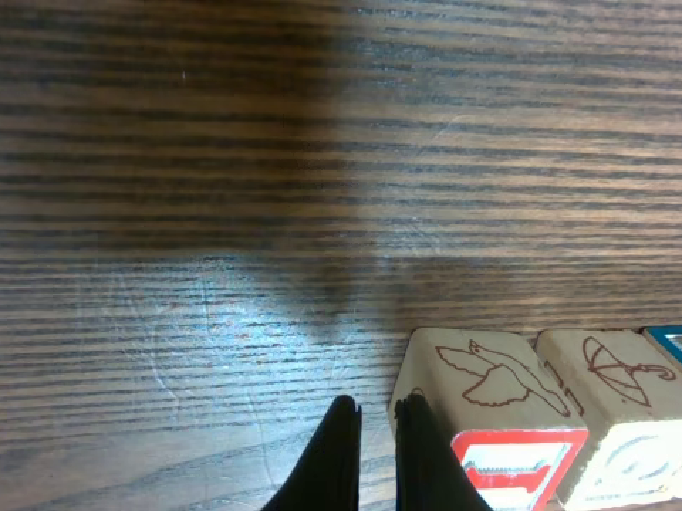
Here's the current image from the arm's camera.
Q1. Out of the spot at (586, 422) and the spot at (144, 50), which is closer in?
A1. In the depth comparison of the spot at (586, 422) and the spot at (144, 50), the closer one is the spot at (144, 50).

Q2. what is distance of the spot at (74, 440) to the camera
(Unit: millimeters)
A2. Measured from the camera, the spot at (74, 440) is 112 millimetres away.

Q3. So is the spot at (347, 479) further from the camera than 30 millimetres, would you say?
A3. yes

Q4. is the spot at (657, 488) closer than 200 millimetres to the camera
A4. yes

Q5. how far away is the spot at (654, 48) from the camera in this shot
(Unit: millimeters)
A5. The camera sees the spot at (654, 48) at a depth of 82 millimetres.

